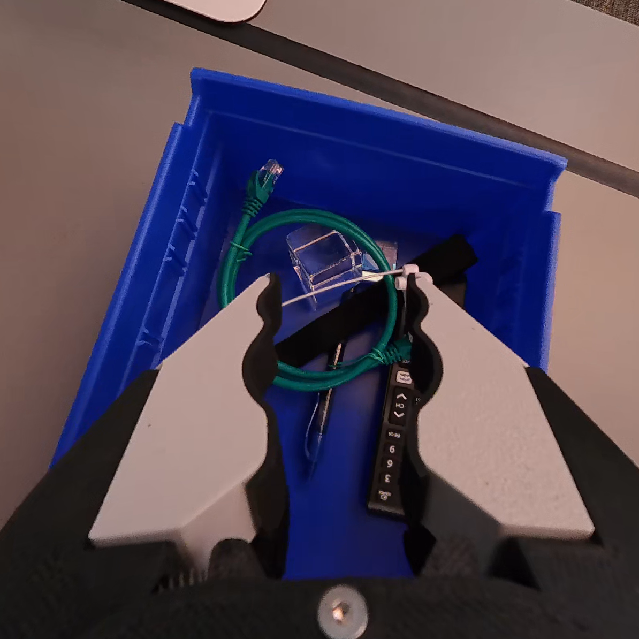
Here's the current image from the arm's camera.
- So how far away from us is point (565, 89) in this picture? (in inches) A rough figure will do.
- Approx. 14 in.
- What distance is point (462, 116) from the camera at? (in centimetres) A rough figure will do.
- Approx. 35 cm.
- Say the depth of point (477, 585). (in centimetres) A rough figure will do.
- Approx. 5 cm.
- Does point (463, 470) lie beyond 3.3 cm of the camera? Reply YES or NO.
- YES.
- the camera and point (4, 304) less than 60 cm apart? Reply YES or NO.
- YES.
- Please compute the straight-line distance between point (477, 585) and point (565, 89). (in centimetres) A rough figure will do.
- Approx. 44 cm.
